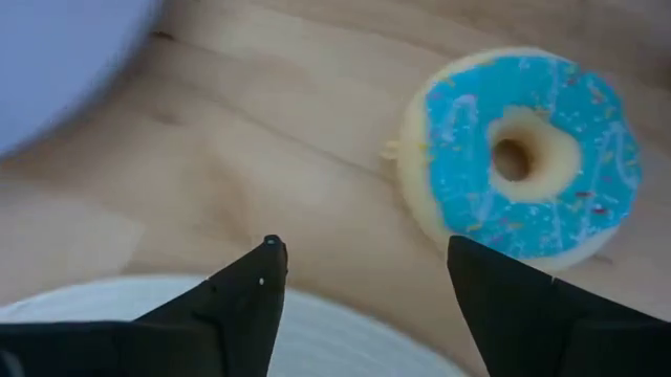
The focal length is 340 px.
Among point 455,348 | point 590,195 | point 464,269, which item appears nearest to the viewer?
point 464,269

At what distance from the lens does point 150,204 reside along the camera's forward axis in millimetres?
146

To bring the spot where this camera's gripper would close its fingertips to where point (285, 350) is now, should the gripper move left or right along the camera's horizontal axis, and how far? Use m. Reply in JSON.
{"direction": "left", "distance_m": 0.031}

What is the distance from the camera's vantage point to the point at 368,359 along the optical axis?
0.441ft

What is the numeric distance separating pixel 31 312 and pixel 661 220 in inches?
10.58

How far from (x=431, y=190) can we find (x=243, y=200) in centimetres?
7.9

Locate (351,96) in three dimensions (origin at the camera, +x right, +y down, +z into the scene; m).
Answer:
(0.007, -0.042, 0.154)

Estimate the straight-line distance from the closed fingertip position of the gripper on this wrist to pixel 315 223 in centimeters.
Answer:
4.1

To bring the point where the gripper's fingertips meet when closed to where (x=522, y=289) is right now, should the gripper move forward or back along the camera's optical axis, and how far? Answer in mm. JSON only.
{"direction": "back", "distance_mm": 39}

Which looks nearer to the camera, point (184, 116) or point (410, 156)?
point (410, 156)

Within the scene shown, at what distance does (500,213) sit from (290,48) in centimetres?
11.4

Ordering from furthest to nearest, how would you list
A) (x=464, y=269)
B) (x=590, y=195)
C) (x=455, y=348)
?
(x=455, y=348) → (x=590, y=195) → (x=464, y=269)

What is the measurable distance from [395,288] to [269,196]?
6.6 centimetres

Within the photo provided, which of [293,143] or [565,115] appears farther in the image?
[293,143]

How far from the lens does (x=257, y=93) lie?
0.504 feet

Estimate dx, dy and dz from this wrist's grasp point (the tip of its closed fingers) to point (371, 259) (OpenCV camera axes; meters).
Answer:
(0.005, 0.011, 0.034)

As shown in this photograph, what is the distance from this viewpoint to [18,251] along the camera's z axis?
144 mm

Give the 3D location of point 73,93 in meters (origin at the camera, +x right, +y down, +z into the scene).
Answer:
(-0.106, -0.039, 0.136)

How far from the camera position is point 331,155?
150 millimetres

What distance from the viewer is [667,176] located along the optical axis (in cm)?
14.8

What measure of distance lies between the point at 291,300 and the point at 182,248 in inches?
2.03

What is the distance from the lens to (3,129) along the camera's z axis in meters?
0.137

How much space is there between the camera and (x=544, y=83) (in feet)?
0.396

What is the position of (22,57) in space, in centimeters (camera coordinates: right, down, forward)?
(-14.0, -5.9, 15.0)

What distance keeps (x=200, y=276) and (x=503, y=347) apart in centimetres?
11.3

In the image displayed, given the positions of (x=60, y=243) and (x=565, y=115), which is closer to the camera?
(x=565, y=115)

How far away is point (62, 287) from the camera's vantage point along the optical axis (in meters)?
0.141
